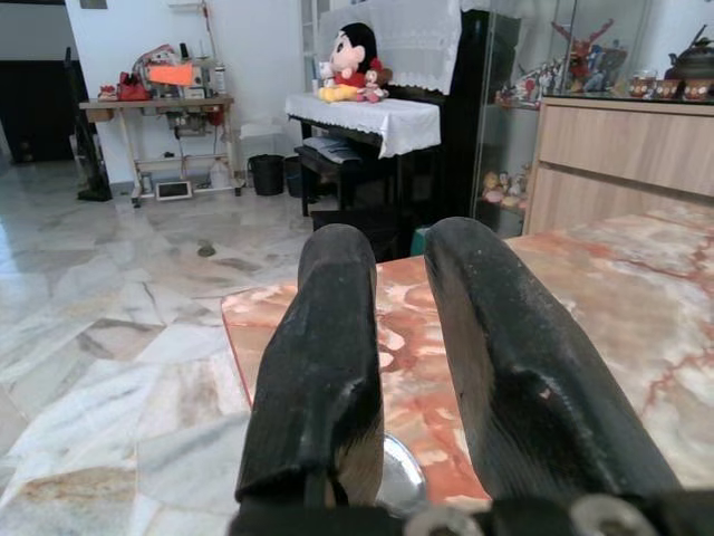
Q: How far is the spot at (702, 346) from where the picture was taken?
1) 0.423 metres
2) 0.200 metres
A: 1
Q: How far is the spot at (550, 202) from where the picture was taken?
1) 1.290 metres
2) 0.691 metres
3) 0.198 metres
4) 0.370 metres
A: 1
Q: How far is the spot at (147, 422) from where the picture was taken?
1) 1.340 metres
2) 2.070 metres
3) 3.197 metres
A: 1
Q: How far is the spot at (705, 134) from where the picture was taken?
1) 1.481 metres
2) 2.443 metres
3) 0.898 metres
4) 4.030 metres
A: 3
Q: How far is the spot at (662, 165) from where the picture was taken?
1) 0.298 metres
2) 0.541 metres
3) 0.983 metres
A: 3
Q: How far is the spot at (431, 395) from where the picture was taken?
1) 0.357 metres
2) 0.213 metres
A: 1
